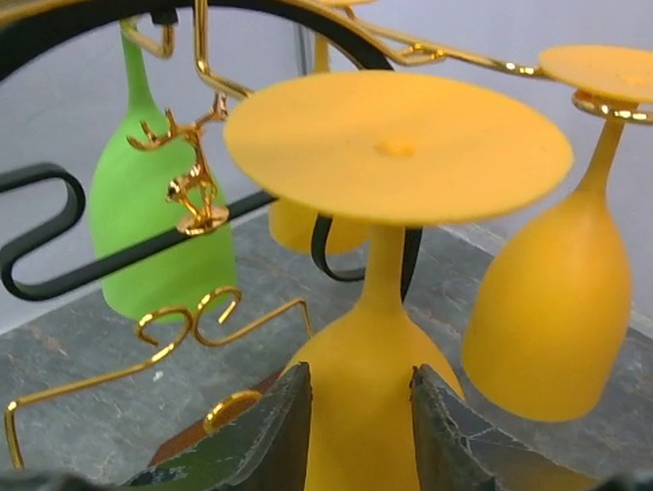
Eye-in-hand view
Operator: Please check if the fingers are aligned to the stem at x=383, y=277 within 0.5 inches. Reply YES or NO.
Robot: NO
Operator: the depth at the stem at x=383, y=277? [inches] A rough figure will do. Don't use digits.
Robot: Five inches
